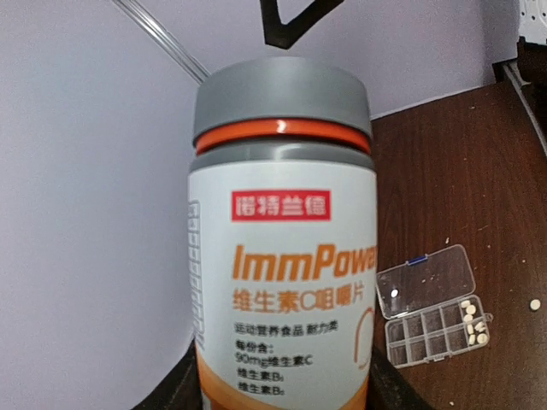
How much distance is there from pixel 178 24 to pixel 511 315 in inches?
37.28

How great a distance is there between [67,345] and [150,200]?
15.02 inches

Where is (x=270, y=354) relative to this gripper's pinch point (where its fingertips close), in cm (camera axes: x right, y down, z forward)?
(-0.3, -2.3, -3.8)

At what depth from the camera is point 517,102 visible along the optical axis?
394 mm

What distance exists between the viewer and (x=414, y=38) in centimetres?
50.4

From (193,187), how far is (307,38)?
2.221 feet

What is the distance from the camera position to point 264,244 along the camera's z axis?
0.181 feet

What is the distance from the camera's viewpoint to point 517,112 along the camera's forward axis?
0.385 m

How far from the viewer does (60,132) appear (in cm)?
48.4

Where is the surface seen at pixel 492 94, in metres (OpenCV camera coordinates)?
(0.434, -0.245, 0.447)

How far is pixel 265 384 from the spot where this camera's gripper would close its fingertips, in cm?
4.1

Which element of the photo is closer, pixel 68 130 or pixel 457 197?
pixel 457 197

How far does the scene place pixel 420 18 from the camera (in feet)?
1.516

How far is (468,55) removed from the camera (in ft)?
1.578

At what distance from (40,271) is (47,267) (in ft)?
0.056

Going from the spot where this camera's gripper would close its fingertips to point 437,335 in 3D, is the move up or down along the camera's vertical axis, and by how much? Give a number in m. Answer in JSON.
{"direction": "down", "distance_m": 0.095}

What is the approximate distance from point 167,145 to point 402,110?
58.4cm

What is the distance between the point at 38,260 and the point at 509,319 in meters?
0.769

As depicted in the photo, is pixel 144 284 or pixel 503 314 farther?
pixel 144 284

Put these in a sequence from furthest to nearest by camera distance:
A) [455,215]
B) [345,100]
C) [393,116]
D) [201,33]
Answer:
[201,33], [393,116], [455,215], [345,100]

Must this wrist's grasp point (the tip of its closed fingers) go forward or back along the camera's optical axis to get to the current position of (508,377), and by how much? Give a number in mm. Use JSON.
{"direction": "forward", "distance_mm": 119}

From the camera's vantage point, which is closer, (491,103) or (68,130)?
(491,103)

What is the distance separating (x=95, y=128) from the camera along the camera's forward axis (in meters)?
0.547

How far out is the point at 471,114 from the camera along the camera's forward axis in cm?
46.0

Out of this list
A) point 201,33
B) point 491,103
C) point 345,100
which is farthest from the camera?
point 201,33

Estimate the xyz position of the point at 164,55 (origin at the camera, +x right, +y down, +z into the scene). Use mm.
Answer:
(-339, -458, 703)

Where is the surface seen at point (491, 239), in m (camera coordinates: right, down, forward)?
(0.287, 0.035, 0.320)
